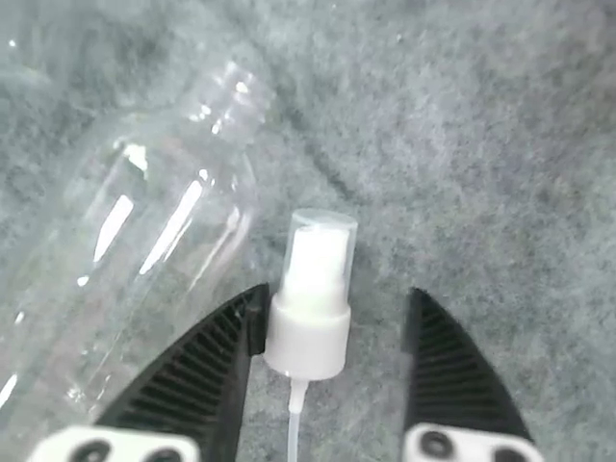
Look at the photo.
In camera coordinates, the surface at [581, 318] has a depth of 13.8 cm.
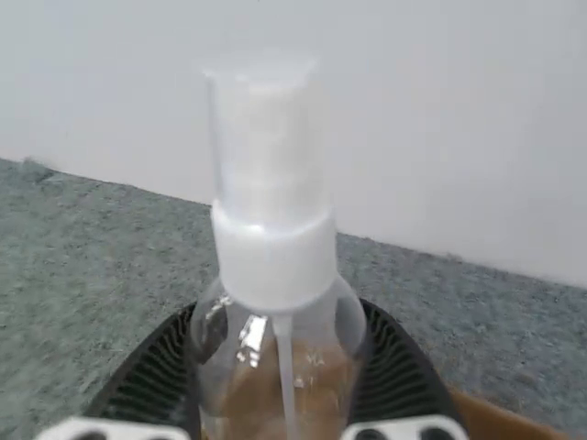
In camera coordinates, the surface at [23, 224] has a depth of 46.5 cm.
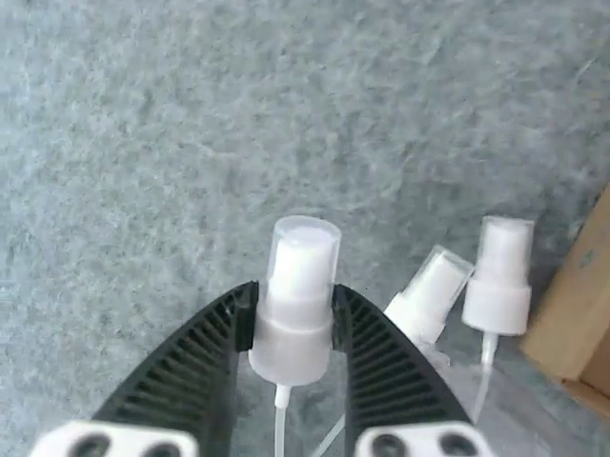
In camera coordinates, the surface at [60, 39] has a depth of 23.8 cm.
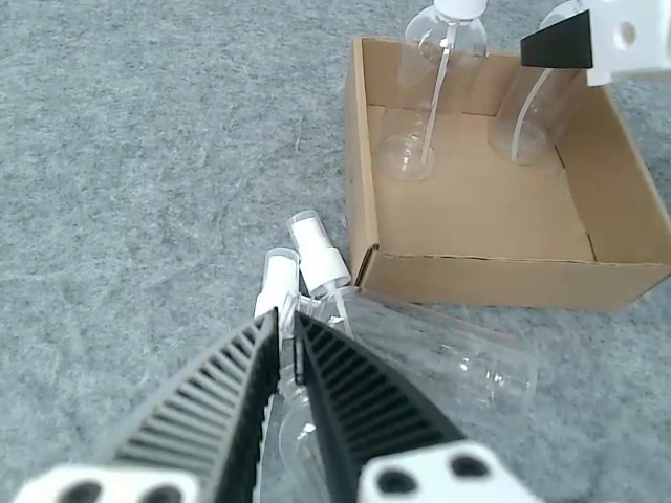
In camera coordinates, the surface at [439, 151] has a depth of 36.9 cm.
